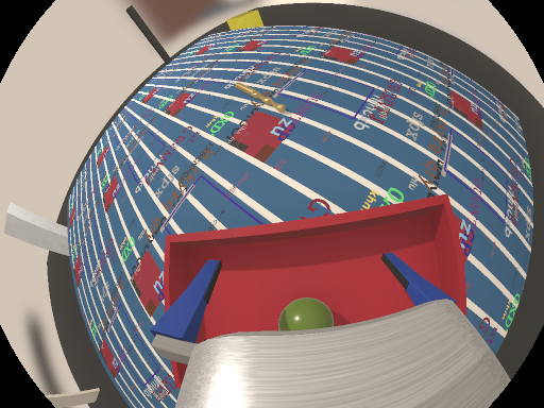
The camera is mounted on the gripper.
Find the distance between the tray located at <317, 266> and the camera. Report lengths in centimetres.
Depth: 14.4 cm.
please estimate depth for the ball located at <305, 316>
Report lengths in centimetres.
It's roughly 10.0 cm from the lens.
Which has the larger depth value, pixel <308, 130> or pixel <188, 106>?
Pixel <188, 106>, by depth.
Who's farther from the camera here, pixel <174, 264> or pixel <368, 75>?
Probably pixel <368, 75>.
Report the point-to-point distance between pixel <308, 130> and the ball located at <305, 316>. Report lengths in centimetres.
Just about 18.4 cm.
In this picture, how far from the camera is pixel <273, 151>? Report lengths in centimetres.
I'd say 19.9 cm.
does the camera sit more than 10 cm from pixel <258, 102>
Yes
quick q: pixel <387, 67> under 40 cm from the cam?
Yes
